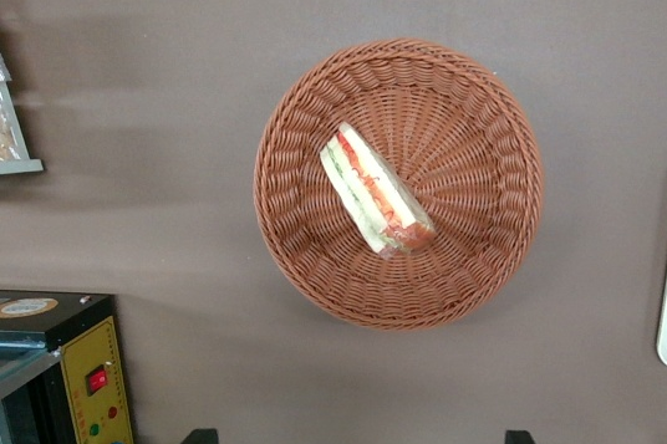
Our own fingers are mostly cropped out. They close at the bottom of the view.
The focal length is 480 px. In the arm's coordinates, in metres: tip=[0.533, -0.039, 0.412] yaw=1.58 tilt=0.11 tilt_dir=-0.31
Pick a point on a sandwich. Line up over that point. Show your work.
Sandwich: pixel (375, 193)
Where the gripper would land: (401, 232)
Offset right in the picture ~ -0.021 m
Offset up in the picture ~ 0.053 m
Picture right, in the arm's axes = (cos(yaw), sin(yaw)) = (cos(1.58), sin(1.58)) = (-0.009, 1.000)
Picture up, in the arm's axes = (-sin(yaw), cos(yaw)) = (-1.000, -0.009)
Move = offset right * picture right + offset up * picture up = -0.021 * (-0.009, 1.000) + 0.053 * (-1.000, -0.009) = (-0.053, -0.021) m
Goal = tip + move = (0.533, -0.039) + (-0.053, -0.021) = (0.480, -0.060) m
Length of the move = sqrt((-0.053)**2 + (-0.021)**2) = 0.057 m
Lined up already (within 0.02 m)? 0.057 >= 0.02, so no
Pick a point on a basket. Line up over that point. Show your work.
Basket: pixel (485, 264)
Where the gripper would land: (401, 232)
Offset right in the picture ~ 0.093 m
Offset up in the picture ~ -0.032 m
Picture right, in the arm's axes = (cos(yaw), sin(yaw)) = (cos(1.58), sin(1.58)) = (-0.009, 1.000)
Picture up, in the arm's axes = (-sin(yaw), cos(yaw)) = (-1.000, -0.009)
Move = offset right * picture right + offset up * picture up = 0.093 * (-0.009, 1.000) + (-0.032) * (-1.000, -0.009) = (0.031, 0.093) m
Goal = tip + move = (0.533, -0.039) + (0.031, 0.093) = (0.564, 0.054) m
Length of the move = sqrt(0.031**2 + 0.093**2) = 0.098 m
Lined up already (within 0.02 m)? 0.098 >= 0.02, so no
